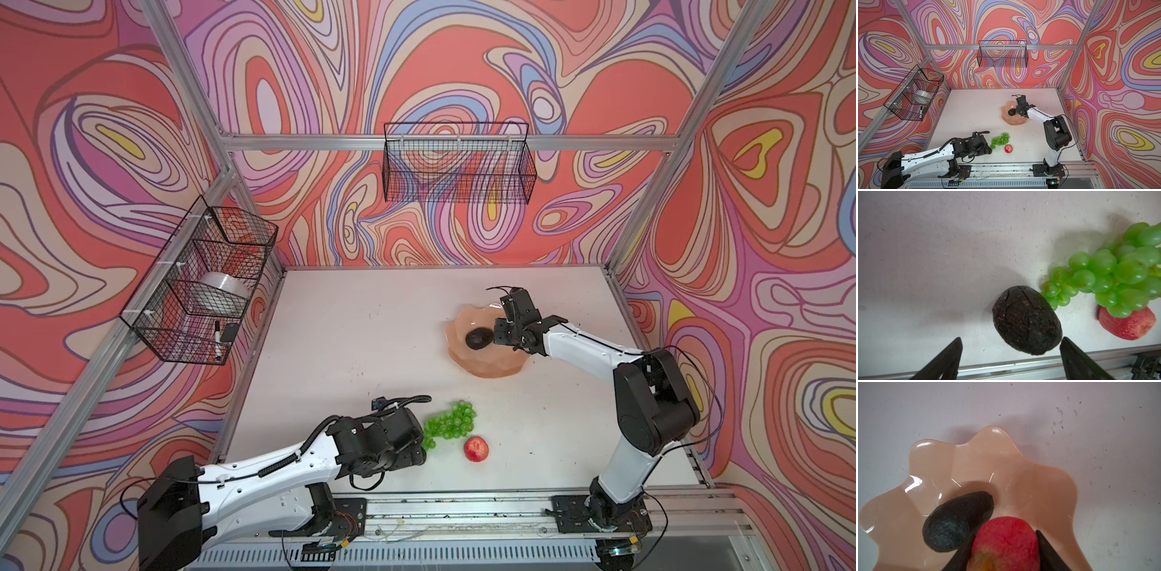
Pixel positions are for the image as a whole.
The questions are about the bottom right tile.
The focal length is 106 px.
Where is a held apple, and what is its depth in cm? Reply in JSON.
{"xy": [1005, 545], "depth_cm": 6.7}
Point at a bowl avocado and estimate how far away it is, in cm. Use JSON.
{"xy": [956, 522], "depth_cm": 12.0}
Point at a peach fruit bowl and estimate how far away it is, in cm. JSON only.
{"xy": [1046, 480], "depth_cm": 11.8}
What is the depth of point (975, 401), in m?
0.210
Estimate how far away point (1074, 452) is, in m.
0.173
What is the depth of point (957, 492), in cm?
16.6
